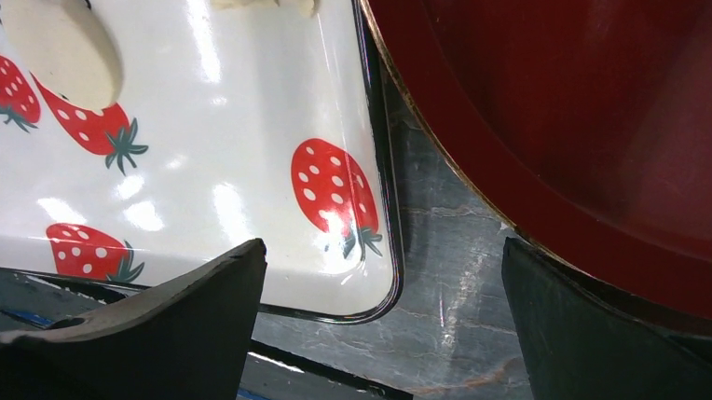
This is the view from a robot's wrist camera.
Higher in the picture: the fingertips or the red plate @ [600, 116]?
the red plate @ [600, 116]
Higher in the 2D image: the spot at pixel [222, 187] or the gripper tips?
the spot at pixel [222, 187]
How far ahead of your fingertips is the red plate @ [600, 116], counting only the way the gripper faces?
~25 millimetres
